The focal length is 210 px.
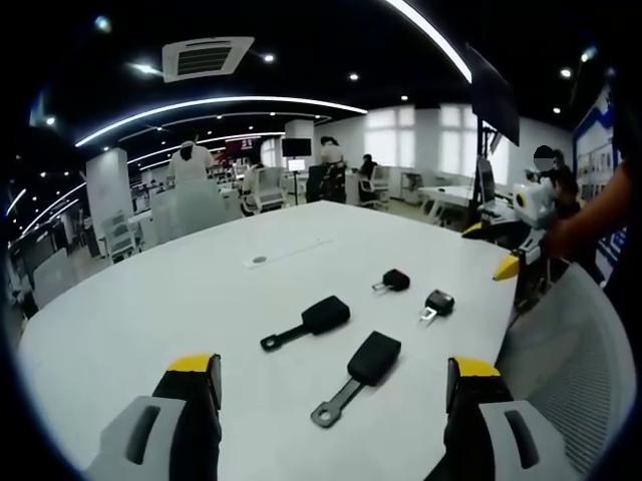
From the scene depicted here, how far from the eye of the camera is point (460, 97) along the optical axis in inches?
102.81

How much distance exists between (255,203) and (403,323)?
282.8cm

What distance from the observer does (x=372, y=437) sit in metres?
0.175

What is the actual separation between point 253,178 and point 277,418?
2.937m

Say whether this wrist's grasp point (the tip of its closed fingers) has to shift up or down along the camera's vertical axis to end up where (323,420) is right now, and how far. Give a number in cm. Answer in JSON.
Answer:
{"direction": "down", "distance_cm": 13.2}

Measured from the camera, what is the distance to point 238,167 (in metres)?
3.115

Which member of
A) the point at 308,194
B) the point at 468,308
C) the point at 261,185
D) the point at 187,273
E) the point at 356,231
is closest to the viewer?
the point at 468,308

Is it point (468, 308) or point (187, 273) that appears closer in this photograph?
point (468, 308)

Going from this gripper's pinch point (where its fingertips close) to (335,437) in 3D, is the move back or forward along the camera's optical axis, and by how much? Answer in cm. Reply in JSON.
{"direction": "forward", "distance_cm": 6.3}

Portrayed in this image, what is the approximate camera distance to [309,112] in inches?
193.13

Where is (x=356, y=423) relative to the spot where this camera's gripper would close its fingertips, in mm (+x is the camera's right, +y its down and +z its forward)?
(26, 135, 79)

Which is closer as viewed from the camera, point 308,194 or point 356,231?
point 356,231

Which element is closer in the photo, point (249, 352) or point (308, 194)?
point (249, 352)

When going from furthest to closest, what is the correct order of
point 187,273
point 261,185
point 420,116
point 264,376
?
point 420,116
point 261,185
point 187,273
point 264,376

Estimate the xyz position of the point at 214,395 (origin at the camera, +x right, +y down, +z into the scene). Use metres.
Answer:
(-0.052, 0.061, 0.070)

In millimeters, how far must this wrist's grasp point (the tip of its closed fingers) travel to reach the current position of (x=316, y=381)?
178

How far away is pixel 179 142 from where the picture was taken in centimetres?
436.7

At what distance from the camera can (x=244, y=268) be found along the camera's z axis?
565 millimetres

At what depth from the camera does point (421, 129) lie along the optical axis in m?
3.568

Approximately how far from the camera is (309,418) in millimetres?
203

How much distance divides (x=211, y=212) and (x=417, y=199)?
4132 millimetres

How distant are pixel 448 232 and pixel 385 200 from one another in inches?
147.37

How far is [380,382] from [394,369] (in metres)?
0.031

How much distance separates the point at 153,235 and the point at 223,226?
0.486 m

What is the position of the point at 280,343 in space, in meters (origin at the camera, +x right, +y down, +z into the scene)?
(-0.081, 0.135, 0.314)

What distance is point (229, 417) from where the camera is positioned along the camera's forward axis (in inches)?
7.56

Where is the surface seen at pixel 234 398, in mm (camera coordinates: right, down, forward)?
(-131, 188, 220)
